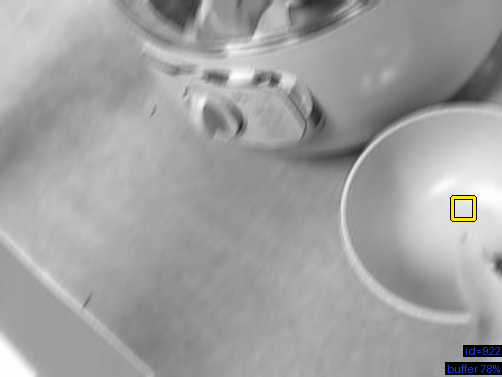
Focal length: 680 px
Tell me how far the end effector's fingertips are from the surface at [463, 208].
293 mm
